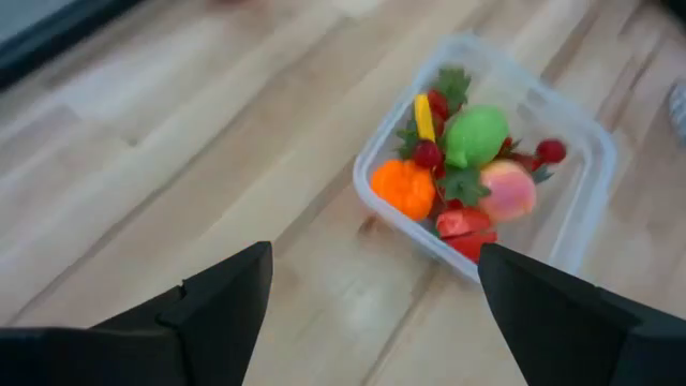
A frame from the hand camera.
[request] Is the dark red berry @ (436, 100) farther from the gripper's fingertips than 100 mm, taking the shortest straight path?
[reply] yes
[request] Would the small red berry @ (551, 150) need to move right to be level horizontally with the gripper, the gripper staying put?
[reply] no
